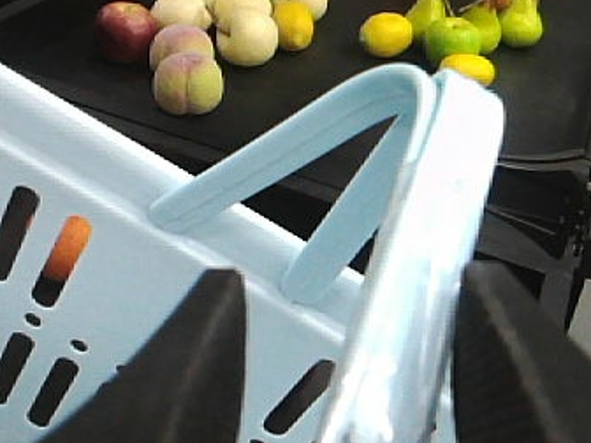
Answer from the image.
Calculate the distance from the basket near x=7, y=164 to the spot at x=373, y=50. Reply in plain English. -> The 3D distance between the basket near x=7, y=164 and the spot at x=373, y=50 comes to 98 centimetres.
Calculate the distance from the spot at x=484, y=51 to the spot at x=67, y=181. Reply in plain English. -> The 3D distance between the spot at x=484, y=51 and the spot at x=67, y=181 comes to 104 centimetres.
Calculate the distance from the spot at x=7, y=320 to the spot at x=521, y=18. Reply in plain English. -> The 3D distance between the spot at x=7, y=320 and the spot at x=521, y=18 comes to 108 centimetres.
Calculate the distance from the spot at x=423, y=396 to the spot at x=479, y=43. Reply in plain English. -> The 3D distance between the spot at x=423, y=396 and the spot at x=479, y=43 comes to 114 centimetres.
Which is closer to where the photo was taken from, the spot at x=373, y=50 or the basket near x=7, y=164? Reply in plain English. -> From the camera's viewpoint, the closer of the spot at x=373, y=50 and the basket near x=7, y=164 is the basket near x=7, y=164.
